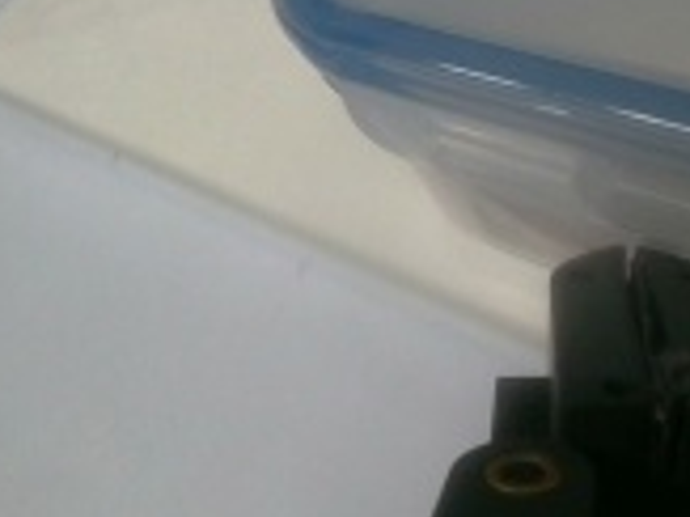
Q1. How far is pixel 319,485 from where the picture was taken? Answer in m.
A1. Approximately 0.150 m.

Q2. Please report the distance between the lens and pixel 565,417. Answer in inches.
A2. The camera is 2.9 in from pixel 565,417.

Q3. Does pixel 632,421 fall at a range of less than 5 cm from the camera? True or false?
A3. false

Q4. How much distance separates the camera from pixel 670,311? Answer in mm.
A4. Approximately 81 mm.

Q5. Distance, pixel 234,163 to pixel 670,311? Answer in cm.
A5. roughly 11.3 cm

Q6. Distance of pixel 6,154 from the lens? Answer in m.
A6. It's 0.237 m away.

